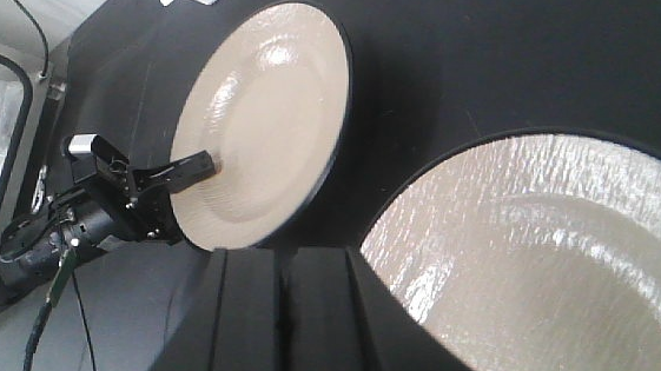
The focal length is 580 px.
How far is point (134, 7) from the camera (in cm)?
96.7
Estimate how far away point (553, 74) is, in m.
0.332
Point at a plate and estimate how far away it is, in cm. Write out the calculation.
Position in the image: (269, 97)
Edge pixels: (211, 249), (309, 5)
Apparent span = sqrt((309 - 211)**2 + (249 - 5)**2) = 263 px
Real span ~ 19.7 cm
Depth = focal length * real span / apparent span = 580 * 19.7 / 263 = 43.4 cm
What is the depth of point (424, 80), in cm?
40.8
